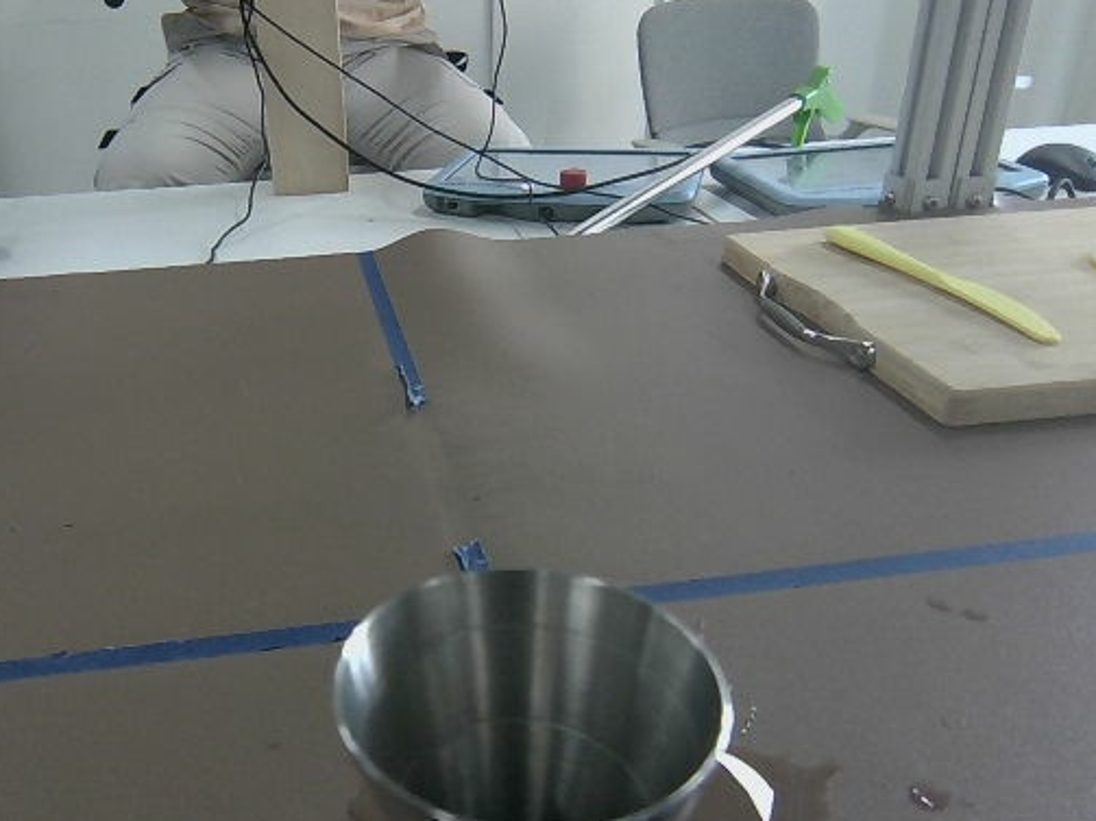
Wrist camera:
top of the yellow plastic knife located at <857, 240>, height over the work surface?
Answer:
approx. 24 mm
